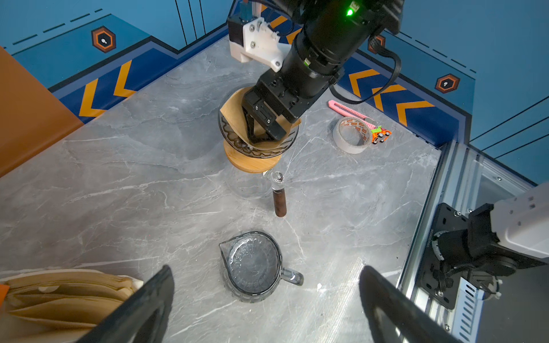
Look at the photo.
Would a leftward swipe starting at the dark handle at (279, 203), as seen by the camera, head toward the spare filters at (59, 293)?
Yes
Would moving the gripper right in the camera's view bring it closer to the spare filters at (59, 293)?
No
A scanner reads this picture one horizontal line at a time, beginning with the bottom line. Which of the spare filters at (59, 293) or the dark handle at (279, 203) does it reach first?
The spare filters
